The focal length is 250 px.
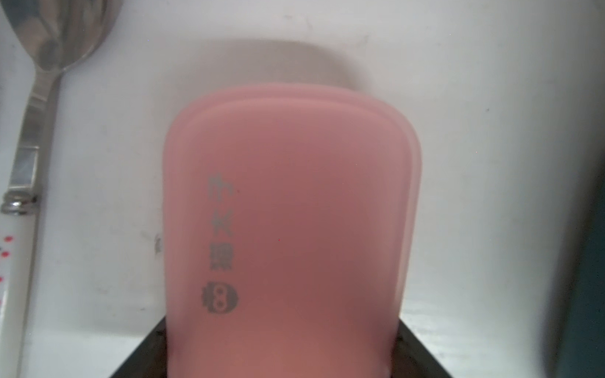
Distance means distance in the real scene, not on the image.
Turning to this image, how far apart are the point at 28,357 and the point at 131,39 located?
0.386ft

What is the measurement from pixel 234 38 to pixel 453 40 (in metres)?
0.068

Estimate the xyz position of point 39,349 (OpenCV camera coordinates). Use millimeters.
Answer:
(-101, 58, 87)

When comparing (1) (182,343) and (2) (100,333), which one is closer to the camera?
(1) (182,343)

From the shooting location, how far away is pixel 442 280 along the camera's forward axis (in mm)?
96

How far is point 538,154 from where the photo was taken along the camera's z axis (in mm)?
89

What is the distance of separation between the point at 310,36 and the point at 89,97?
73mm

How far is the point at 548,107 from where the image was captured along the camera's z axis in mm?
87

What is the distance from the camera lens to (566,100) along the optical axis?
0.087 m

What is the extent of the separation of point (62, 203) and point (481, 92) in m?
0.143

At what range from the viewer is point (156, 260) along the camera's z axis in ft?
0.280

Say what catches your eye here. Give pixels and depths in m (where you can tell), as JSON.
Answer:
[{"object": "pink pencil case", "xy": [292, 214]}, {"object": "metal spoon", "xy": [44, 24], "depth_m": 0.060}]

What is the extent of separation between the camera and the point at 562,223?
95 millimetres

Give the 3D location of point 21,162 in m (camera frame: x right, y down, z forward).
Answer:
(-0.091, -0.008, 0.072)

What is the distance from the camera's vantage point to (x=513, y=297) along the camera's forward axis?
9.9cm

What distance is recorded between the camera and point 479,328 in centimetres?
10.1
